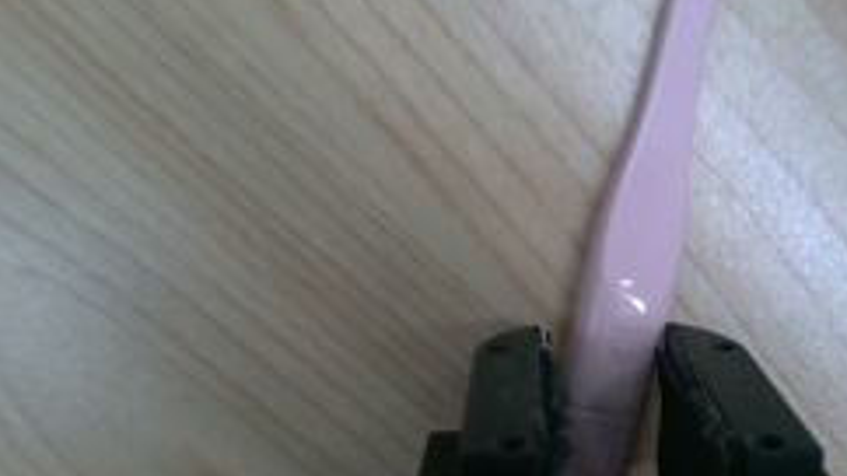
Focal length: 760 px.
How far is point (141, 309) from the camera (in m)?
0.11
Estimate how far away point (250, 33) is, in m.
0.10
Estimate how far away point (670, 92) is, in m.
0.10
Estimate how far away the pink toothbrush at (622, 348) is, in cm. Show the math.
Physical span ~ 1.0 cm
Edge pixels: (571, 336), (652, 356)
Span in the image = sqrt((652 - 571)**2 + (356 - 336)**2) = 83 px
Depth = focal length * physical span / span in the image = 760 * 1.0 / 83 = 9.2 cm
